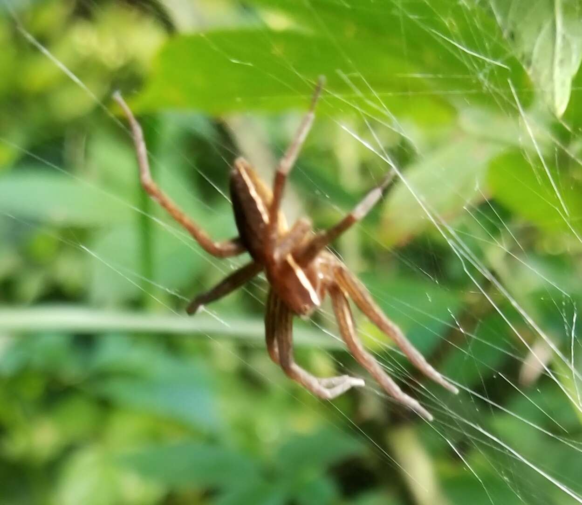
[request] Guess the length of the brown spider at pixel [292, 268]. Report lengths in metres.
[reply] It's 0.037m long.
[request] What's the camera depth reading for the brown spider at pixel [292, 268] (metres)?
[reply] The depth is 0.085m.
